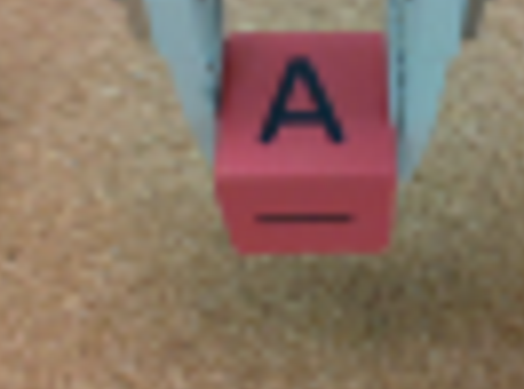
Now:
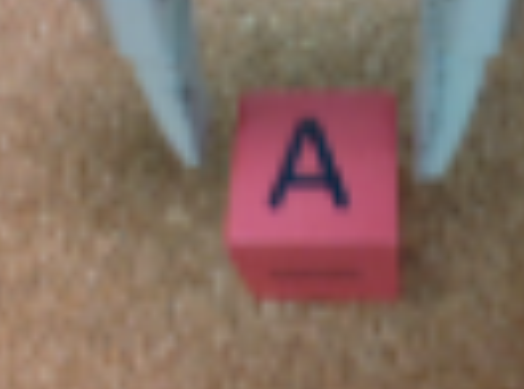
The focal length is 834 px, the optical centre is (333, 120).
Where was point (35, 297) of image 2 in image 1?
[186, 210]
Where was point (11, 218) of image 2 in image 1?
[176, 153]
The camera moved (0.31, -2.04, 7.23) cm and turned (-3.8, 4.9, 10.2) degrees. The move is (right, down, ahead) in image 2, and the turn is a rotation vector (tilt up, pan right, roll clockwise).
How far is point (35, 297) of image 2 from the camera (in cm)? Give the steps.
Match in image 1: (186, 210)
Lens distortion: small
With the camera's turn undone = (186, 210) rotated by (3.8, -4.9, -10.2) degrees = (126, 187)
Disparity in y = 187 - 297 = -110 px
Pixels from centre = 187 - 120 = 67 px
Depth = (focal length * move down - pixels from centre * move ahead) / disparity = (834 * (-2.04) - 67 * 7.23) / (-110) = (-1701.36 - 484.41) / (-110) = -2185.77 / (-110) = 19.9 cm
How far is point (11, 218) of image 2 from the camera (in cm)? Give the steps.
Match in image 1: (176, 153)
Lens distortion: small
With the camera's turn undone = (176, 153) rotated by (3.8, -4.9, -10.2) degrees = (105, 132)
Disparity in x = 105 - 11 = 94 px
Pixels from centre = 105 - 333 = -228 px
Depth = (focal length * move right - pixels from centre * move ahead) / disparity = (834 * 0.31 - (-228) * 7.23) / 94 = (258.54 - (-1648.44)) / 94 = 1906.98 / 94 = 20.3 cm
